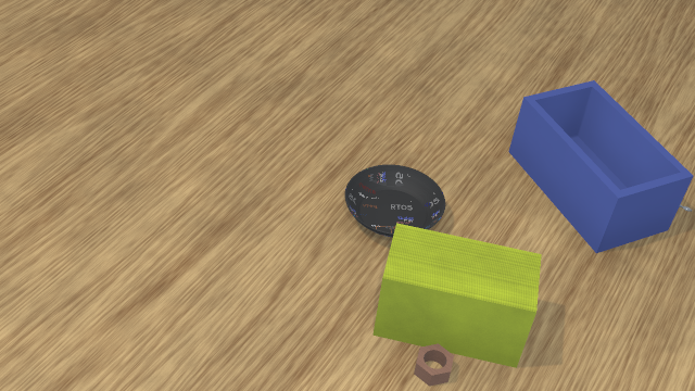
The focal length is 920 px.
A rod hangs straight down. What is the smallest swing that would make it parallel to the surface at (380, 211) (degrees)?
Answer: roughly 90 degrees
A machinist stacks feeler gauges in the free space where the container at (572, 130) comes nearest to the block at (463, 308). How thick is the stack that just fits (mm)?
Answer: roughly 100 mm
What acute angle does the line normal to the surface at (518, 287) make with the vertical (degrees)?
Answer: roughly 0 degrees
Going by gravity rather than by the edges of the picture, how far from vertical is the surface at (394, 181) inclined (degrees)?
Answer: roughly 43 degrees
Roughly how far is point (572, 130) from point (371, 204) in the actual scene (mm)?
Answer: roughly 224 mm
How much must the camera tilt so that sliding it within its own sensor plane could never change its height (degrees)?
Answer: roughly 47 degrees
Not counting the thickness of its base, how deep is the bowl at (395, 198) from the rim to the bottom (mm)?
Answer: roughly 17 mm
